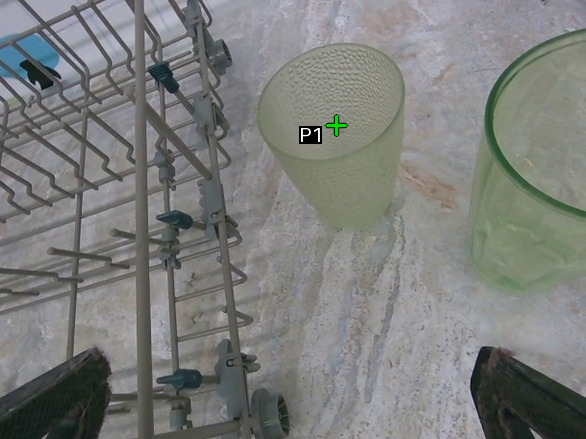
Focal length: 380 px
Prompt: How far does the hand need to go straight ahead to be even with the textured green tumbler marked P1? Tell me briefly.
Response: 20.0 centimeters ahead.

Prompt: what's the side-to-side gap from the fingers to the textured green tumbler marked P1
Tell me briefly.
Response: It comes to 3.4 centimeters right.

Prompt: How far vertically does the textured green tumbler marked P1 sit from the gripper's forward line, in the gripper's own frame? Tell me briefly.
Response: It's 2.4 centimeters up.

